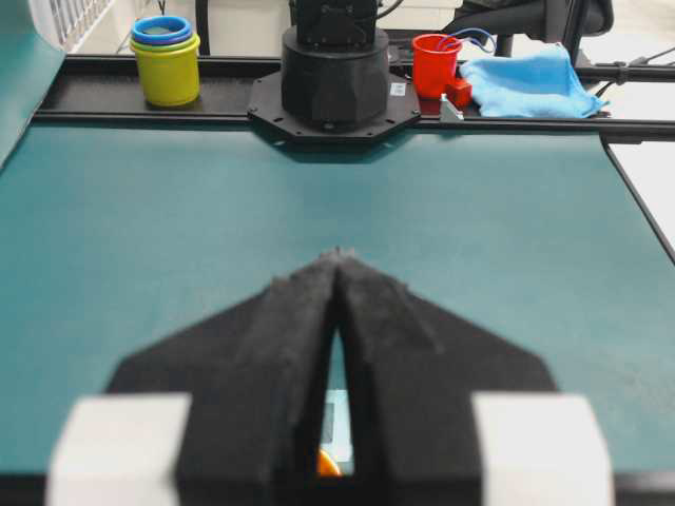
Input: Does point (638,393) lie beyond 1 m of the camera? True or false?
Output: False.
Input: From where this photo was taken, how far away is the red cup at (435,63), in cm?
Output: The depth is 84.5 cm.
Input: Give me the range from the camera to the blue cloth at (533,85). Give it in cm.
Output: It's 90.4 cm away.
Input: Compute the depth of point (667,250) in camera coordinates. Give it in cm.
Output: About 62.8 cm.
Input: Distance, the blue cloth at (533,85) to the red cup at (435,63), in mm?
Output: Around 154 mm, point to point.
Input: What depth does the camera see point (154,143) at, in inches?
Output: Somewhere near 32.1 in.
